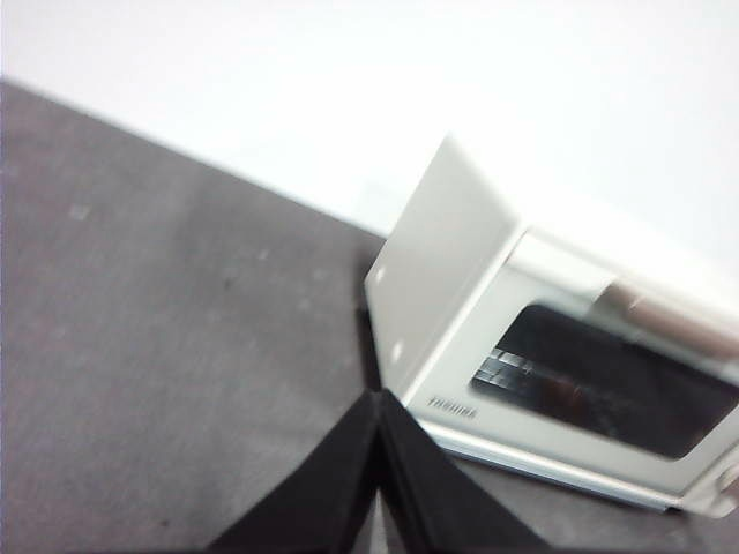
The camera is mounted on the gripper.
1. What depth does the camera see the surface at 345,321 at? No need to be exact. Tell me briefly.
Approximately 54cm.
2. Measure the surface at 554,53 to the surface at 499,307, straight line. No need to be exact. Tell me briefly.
roughly 47cm
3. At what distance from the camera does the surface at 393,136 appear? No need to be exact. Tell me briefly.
Estimated at 72cm.
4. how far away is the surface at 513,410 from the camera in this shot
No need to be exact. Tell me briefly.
Roughly 40cm from the viewpoint.
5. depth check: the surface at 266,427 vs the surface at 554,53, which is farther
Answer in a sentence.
The surface at 554,53 sits farther back.
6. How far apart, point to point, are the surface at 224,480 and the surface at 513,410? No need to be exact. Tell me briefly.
Estimated: 22cm.
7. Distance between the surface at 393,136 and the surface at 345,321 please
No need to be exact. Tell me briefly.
approx 30cm
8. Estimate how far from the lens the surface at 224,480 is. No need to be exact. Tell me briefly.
Estimated at 31cm.
